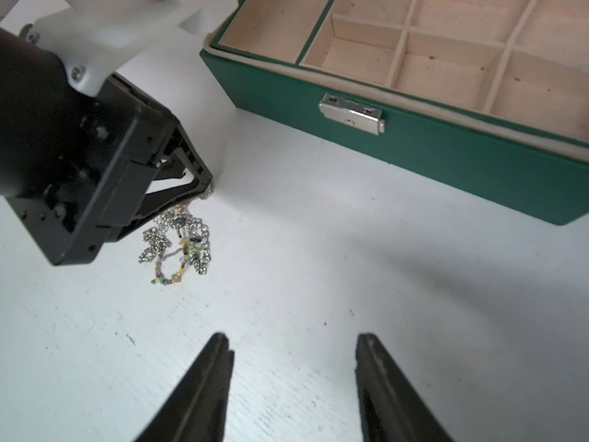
The TCP must translate sideways to align with the box at <469, 49>, by 9.4 cm to the right.
Along the gripper's pointing direction, the box at <469, 49> lies ahead of the fingertips by 10.5 cm.
